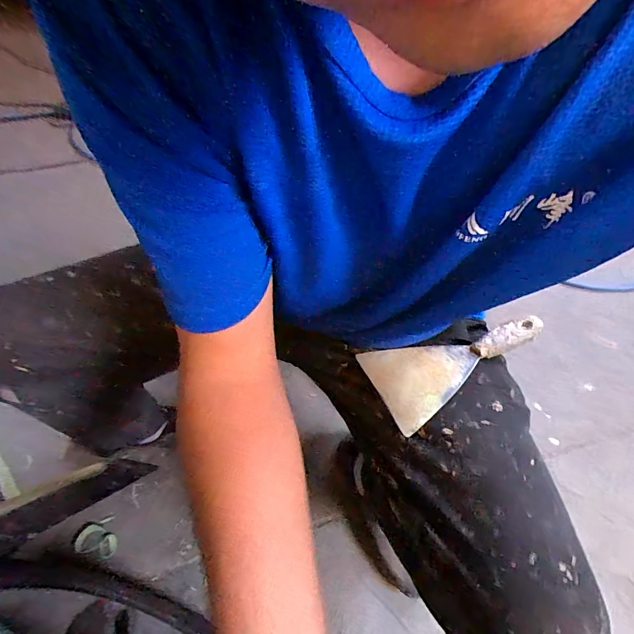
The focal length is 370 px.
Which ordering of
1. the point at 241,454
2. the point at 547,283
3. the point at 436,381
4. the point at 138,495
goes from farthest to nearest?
the point at 138,495 > the point at 436,381 > the point at 241,454 > the point at 547,283

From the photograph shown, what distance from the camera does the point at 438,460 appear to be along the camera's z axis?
1.139ft

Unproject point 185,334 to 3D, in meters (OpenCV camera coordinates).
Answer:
(-0.099, 0.013, 0.277)

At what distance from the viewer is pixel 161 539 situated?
722 mm

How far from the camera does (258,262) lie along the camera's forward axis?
0.831 feet

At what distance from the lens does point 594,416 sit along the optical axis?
0.79 meters

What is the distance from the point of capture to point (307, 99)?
0.577 feet

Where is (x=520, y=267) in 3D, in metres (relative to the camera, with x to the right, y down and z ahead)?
(0.129, -0.031, 0.233)

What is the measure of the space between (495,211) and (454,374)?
0.792 feet

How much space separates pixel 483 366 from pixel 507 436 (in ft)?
0.27

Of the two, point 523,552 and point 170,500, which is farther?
point 170,500

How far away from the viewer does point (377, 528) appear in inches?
23.75

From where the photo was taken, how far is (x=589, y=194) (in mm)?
185

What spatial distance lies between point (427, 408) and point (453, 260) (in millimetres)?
194

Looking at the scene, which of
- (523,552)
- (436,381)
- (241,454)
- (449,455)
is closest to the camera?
(241,454)

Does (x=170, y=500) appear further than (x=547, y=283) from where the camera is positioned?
Yes

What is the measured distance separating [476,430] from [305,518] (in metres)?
0.19

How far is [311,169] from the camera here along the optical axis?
196 millimetres

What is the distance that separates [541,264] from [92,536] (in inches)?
35.73

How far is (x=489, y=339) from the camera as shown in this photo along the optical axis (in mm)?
415

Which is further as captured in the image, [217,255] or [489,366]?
[489,366]

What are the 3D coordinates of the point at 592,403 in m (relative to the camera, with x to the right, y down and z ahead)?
(0.603, 0.190, 0.805)

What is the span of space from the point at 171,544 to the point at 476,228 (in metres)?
0.81
